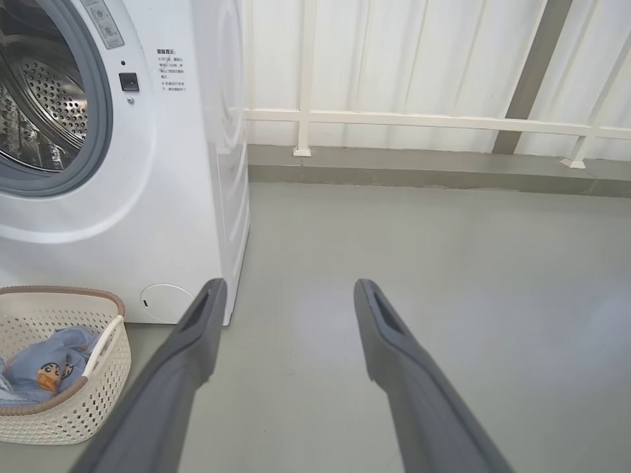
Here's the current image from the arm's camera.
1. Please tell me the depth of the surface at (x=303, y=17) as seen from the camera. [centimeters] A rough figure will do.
104 centimeters
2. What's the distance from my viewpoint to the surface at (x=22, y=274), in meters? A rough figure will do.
0.51 meters
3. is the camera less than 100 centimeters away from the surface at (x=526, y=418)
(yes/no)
Yes
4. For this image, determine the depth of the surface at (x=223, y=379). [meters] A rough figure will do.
0.54 meters
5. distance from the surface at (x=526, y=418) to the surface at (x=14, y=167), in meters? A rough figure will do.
0.90 meters
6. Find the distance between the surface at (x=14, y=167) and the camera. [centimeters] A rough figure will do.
45 centimeters
